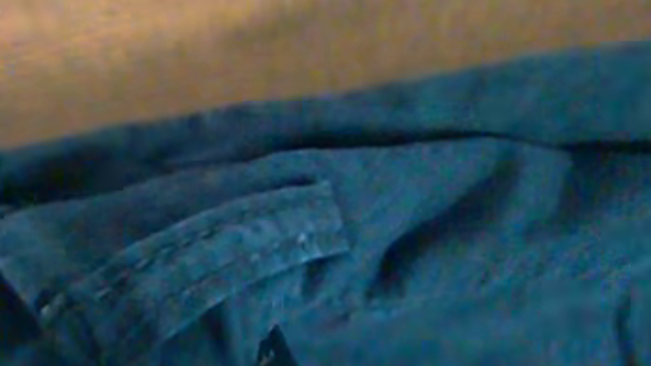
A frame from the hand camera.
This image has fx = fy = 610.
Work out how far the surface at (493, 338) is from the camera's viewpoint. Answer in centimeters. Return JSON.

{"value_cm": 15.5}

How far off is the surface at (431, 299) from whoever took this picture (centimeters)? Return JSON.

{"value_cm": 15.0}

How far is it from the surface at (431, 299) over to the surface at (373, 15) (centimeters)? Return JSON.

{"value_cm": 7.5}

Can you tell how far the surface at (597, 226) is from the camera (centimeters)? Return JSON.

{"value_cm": 15.8}

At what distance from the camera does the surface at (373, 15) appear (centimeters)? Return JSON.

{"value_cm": 16.5}

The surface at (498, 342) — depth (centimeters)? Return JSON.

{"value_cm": 15.5}

